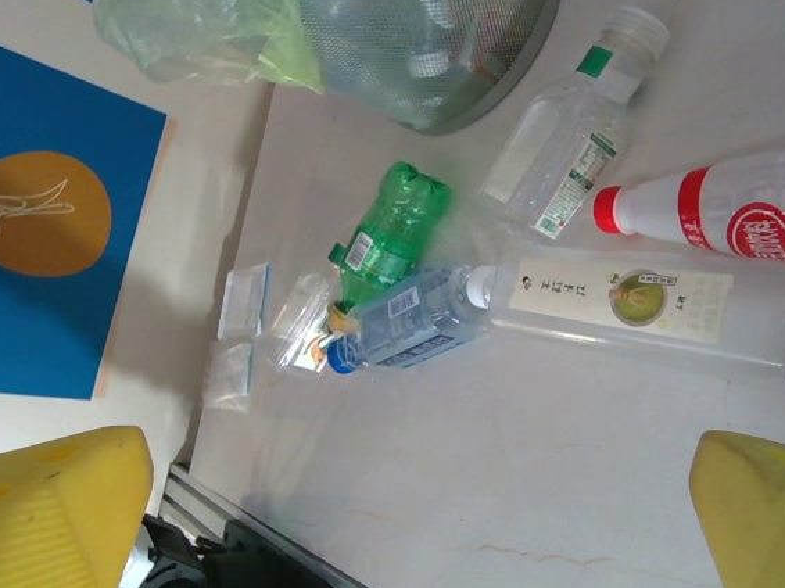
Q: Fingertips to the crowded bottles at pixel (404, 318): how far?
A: Around 31.2 centimeters.
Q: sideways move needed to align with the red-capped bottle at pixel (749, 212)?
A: 15.5 centimeters right.
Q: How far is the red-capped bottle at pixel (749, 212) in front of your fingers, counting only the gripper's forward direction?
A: Around 17.0 centimeters.
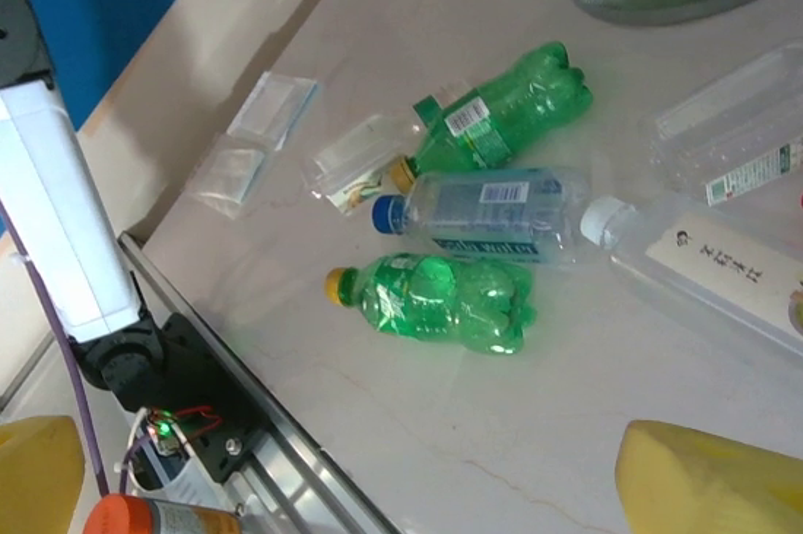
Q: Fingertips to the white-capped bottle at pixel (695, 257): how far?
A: Around 27.1 centimeters.
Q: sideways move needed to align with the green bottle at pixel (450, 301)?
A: 6.7 centimeters right.
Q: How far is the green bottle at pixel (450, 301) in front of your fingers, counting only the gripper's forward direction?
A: Around 25.1 centimeters.
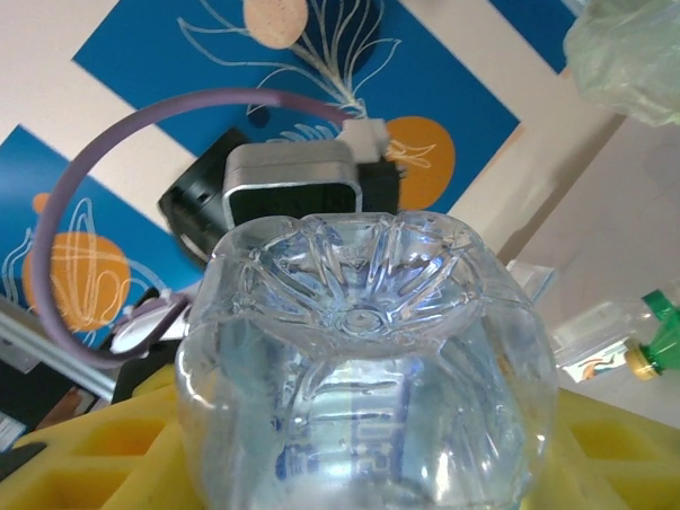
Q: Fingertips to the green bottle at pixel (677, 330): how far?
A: Around 40.7 centimeters.
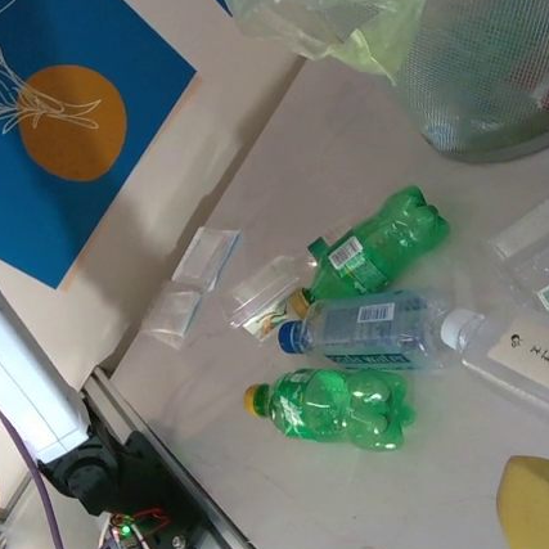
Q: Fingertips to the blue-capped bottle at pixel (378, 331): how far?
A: Around 32.1 centimeters.
